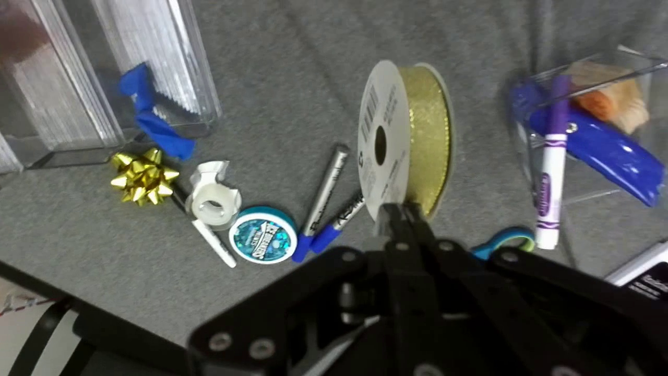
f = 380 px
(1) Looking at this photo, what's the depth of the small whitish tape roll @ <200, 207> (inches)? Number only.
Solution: 16.5
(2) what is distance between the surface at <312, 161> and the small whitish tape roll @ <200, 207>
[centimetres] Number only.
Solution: 13.5
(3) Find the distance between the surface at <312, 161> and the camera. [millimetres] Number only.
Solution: 398
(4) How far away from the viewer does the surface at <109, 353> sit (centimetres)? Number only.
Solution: 115.2
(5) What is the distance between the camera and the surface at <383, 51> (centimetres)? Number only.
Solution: 33.0
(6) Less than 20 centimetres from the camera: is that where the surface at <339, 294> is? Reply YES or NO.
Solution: YES
